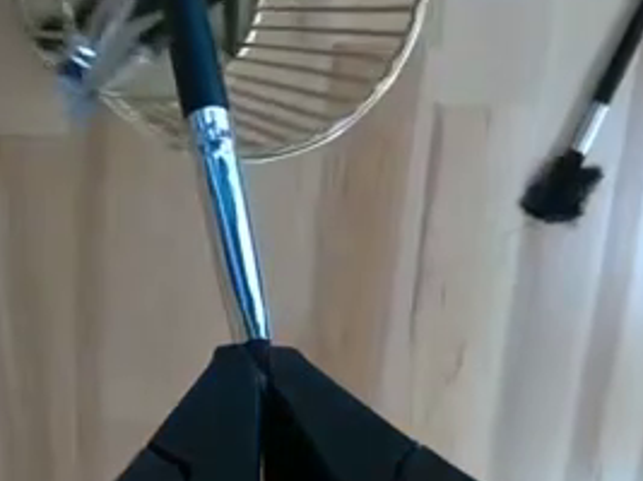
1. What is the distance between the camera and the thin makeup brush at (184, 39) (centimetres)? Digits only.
12.4
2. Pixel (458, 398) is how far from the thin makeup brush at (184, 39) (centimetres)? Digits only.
25.2
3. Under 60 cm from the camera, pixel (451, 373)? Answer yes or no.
Yes.
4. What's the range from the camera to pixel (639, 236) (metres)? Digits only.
0.361
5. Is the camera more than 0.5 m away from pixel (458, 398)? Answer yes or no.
No.
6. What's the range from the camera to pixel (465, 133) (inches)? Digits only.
12.2
